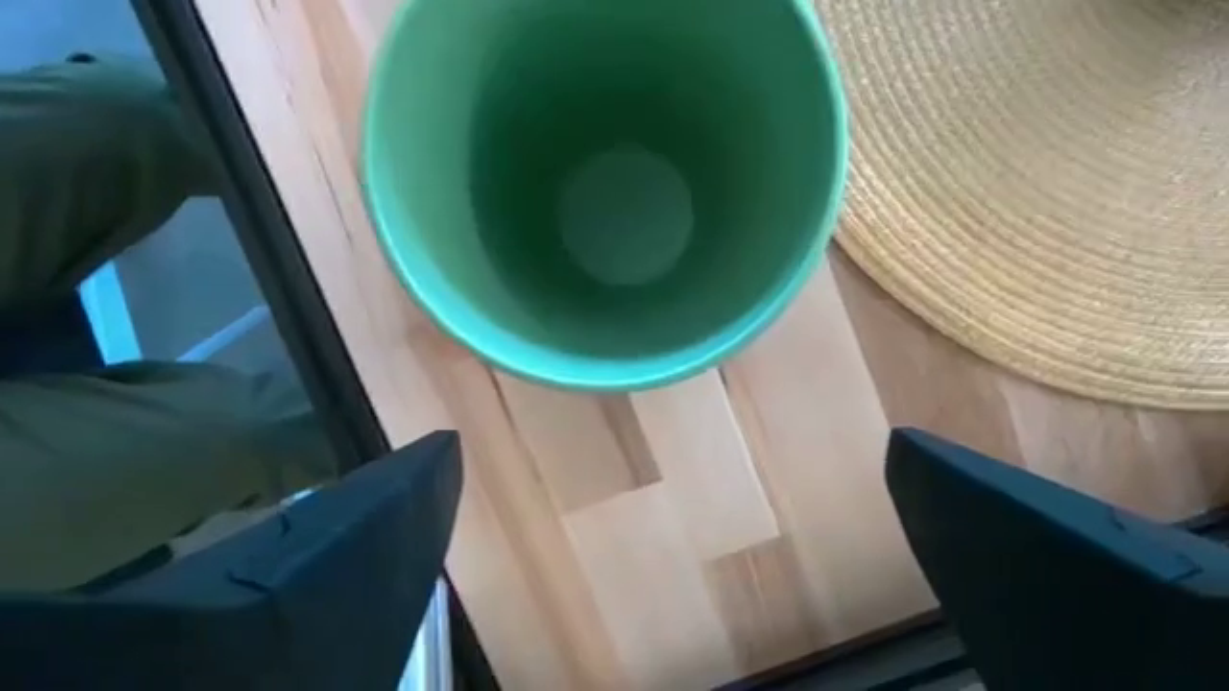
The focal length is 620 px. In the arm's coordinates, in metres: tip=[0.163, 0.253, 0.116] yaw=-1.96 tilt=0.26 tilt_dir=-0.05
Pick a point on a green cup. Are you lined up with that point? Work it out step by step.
Green cup: at (605, 183)
Where the gripper would land: (684, 356)
Gap right in the picture: about -0.030 m
Gap up in the picture: about 0.065 m
Picture right, in the arm's axes = (cos(yaw), sin(yaw)) = (cos(-1.96), sin(-1.96)) = (-0.379, -0.925)
Picture up, in the arm's axes = (-sin(yaw), cos(yaw)) = (0.925, -0.379)
Move = gap right * picture right + gap up * picture up = -0.030 * (-0.379, -0.925) + 0.065 * (0.925, -0.379) = (0.071, 0.003) m
Target = tip + move = (0.163, 0.253) + (0.071, 0.003) = (0.234, 0.256) m
Length of the move = sqrt(0.071^2 + 0.003^2) = 0.071 m
Lined up (within 0.02 m)? 0.071 >= 0.02, so no
